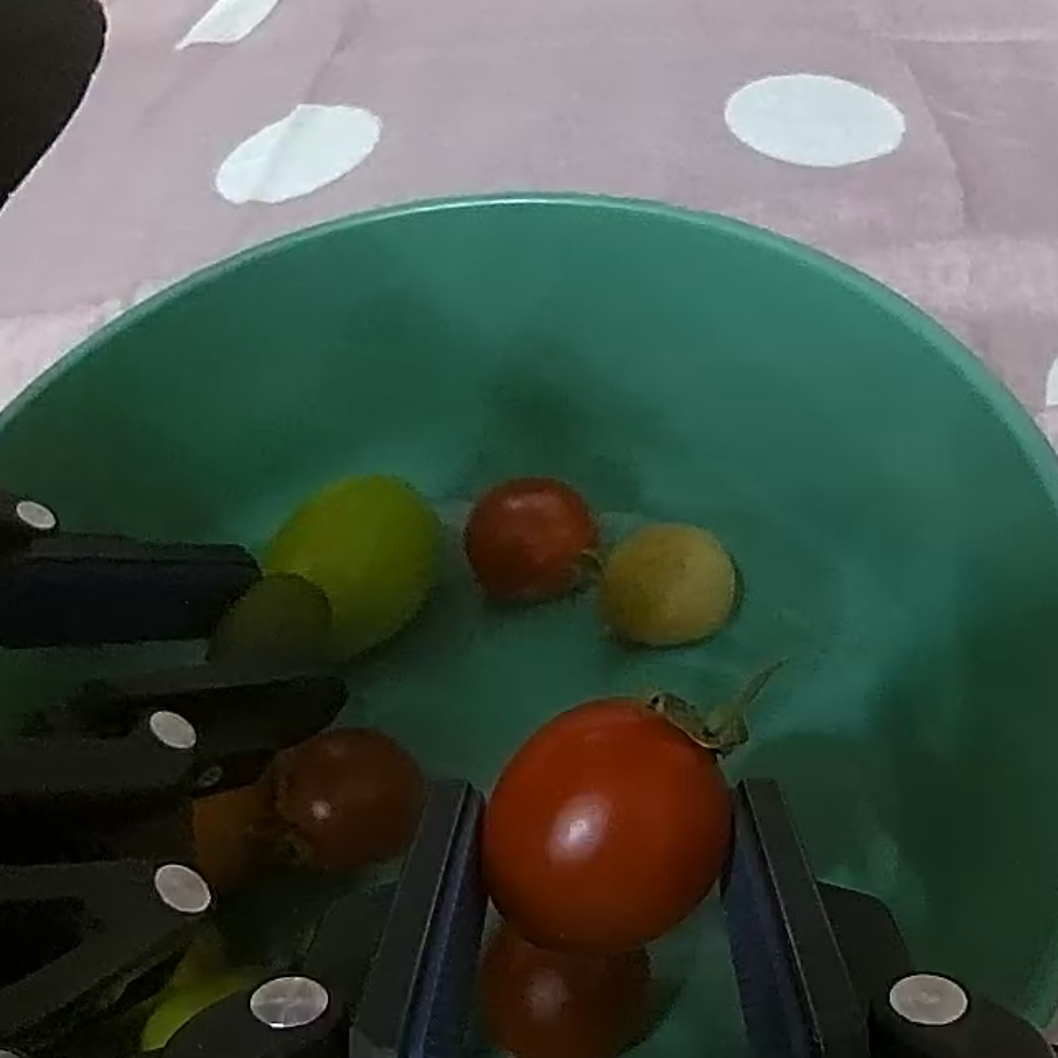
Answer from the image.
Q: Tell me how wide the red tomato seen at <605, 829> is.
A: around 2.6 cm
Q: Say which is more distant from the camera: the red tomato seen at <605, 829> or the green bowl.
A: the green bowl
